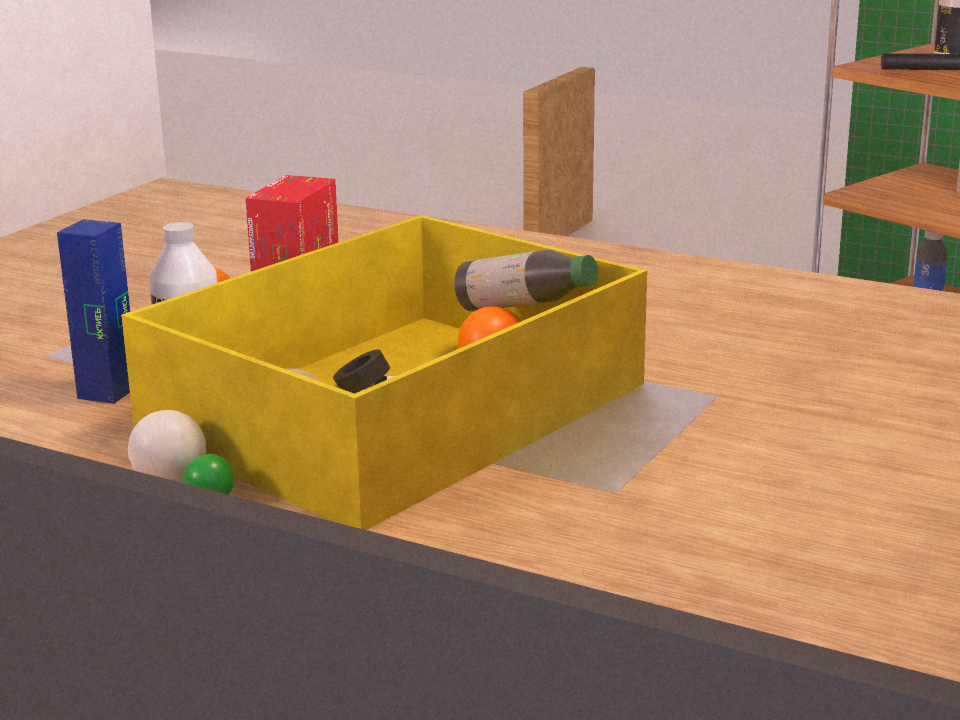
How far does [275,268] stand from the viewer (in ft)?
4.931

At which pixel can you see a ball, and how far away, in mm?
(165,444), 1286 mm

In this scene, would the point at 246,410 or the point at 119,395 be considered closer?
the point at 246,410

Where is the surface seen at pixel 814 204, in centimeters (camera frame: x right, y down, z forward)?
(103.4, -48.0, 469.0)

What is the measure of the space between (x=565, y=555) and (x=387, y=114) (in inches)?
190.85

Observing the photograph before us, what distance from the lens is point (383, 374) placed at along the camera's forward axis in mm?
1478

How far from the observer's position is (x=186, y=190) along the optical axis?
2.206 m

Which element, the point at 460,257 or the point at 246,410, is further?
the point at 460,257

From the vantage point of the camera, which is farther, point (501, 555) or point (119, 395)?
point (119, 395)

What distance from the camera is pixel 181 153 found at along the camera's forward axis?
538.0cm

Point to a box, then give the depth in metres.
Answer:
[96, 307], 1.456 metres

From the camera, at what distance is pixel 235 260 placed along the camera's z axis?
1.904 metres

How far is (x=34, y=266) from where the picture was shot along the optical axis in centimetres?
189.2

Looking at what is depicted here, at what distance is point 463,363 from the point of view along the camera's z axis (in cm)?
129.1

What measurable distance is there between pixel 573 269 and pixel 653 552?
1.167ft

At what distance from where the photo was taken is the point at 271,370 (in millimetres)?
1257

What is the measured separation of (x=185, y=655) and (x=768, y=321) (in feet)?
3.186

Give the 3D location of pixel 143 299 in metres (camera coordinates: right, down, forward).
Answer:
(-0.393, -0.071, 1.774)

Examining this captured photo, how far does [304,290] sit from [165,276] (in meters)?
0.142
